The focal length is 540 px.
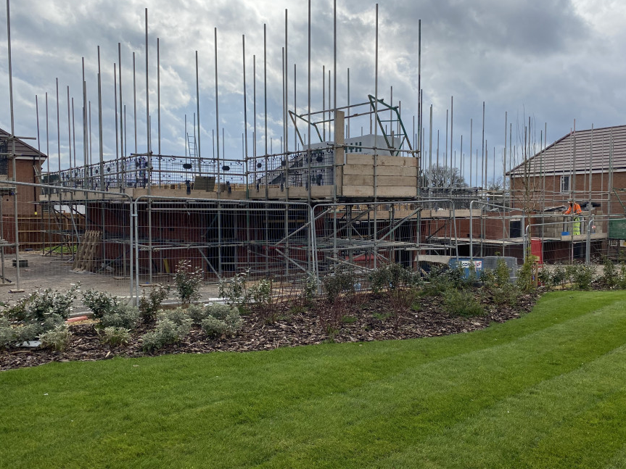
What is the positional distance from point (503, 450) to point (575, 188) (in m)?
32.1

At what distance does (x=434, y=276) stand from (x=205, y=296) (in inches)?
218

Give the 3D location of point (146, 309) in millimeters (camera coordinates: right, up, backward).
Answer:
(-2995, -1356, -9766)

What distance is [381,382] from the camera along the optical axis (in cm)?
659

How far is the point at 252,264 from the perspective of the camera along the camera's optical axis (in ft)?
54.8

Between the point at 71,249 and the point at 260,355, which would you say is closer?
the point at 260,355

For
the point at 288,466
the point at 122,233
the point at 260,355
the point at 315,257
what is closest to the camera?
the point at 288,466

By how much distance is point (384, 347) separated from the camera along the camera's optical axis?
8.22 metres

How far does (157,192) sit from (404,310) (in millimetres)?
9503

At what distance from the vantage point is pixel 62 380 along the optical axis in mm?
6580

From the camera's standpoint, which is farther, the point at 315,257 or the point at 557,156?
the point at 557,156

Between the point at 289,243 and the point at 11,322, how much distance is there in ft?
29.7

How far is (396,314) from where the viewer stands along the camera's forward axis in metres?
10.1

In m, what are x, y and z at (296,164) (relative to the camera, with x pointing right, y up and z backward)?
(-0.54, 2.25, -17.51)

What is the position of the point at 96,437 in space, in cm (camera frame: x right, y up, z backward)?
(-201, -188, -504)

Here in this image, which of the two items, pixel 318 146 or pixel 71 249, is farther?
pixel 71 249

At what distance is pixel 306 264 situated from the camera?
16984mm

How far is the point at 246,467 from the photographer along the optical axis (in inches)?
178

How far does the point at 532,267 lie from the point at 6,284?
14441 millimetres

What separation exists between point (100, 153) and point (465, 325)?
1368 cm

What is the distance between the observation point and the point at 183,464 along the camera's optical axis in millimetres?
4553

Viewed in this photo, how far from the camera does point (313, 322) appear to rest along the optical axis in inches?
379

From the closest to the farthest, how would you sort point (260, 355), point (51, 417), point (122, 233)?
point (51, 417) → point (260, 355) → point (122, 233)
